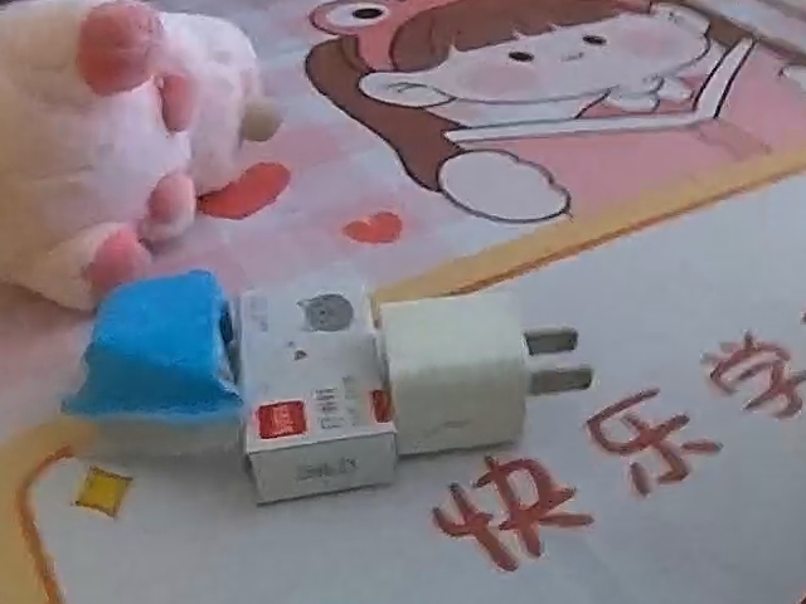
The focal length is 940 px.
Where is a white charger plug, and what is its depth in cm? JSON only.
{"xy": [471, 374], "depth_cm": 18.6}
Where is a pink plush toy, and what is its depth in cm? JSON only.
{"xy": [82, 134], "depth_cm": 20.3}
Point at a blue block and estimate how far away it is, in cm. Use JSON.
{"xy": [158, 347], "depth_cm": 18.7}
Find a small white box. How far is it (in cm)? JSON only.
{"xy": [312, 397], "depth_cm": 19.0}
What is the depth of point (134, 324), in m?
0.191
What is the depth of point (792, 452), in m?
0.201
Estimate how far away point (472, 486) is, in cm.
19.4
